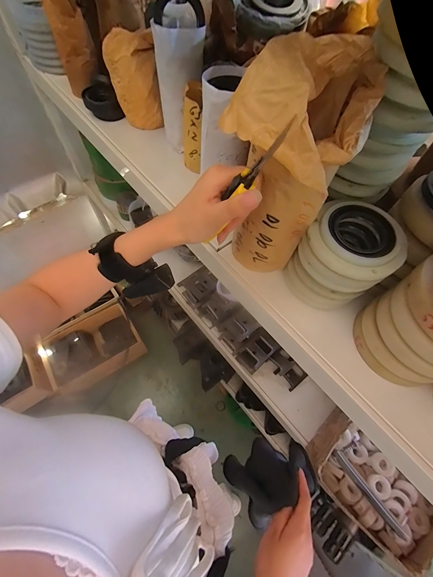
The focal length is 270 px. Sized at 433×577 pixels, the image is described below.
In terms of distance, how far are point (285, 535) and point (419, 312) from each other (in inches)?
12.68

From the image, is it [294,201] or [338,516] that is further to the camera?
[338,516]

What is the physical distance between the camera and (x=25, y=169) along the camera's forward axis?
96.1 cm

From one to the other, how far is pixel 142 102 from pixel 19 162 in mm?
735

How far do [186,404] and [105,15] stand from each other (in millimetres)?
1295

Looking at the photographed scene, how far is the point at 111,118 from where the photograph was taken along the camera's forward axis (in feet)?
1.730

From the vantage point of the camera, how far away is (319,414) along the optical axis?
2.047 ft

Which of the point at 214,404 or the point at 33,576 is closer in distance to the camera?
the point at 33,576

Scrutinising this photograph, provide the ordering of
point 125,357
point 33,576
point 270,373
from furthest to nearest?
point 125,357
point 270,373
point 33,576

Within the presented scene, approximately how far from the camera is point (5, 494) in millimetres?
141

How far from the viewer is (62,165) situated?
103.8 cm

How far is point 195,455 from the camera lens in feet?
1.358

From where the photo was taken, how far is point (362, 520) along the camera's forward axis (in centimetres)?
50.2

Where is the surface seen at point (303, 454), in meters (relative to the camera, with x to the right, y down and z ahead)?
(0.141, 0.269, 0.431)

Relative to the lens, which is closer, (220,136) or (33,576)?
(33,576)

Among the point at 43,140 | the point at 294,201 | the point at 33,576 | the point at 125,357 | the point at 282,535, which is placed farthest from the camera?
the point at 125,357

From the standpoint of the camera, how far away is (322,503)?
0.811 m

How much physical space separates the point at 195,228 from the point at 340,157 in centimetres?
13.7

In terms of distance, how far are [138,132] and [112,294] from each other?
2.866 ft

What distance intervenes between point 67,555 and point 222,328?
1.763 ft

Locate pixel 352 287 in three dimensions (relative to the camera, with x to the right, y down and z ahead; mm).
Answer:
(147, -1, 287)

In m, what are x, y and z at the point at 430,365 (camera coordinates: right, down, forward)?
(0.207, 0.075, 0.257)

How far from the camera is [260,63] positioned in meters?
0.192
